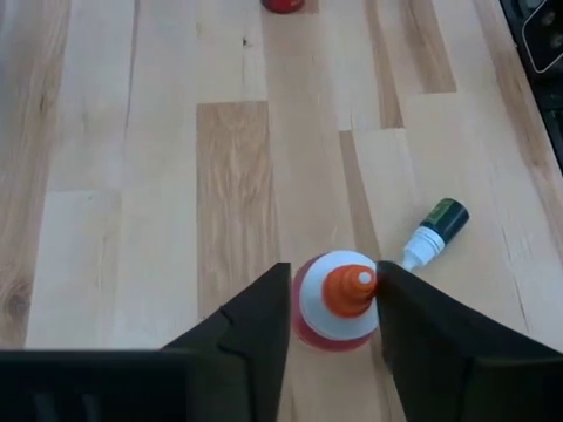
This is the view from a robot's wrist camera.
real distance the surface at (425, 141) to the surface at (59, 89) (cm): 23.9
depth to the surface at (399, 131) (cm): 24.4
camera range to the surface at (279, 206) (cm): 22.6
line length the surface at (399, 131) to the surface at (490, 203) (cm): 7.2
the surface at (243, 49) or the surface at (490, 203) farther away: surface at (243, 49)
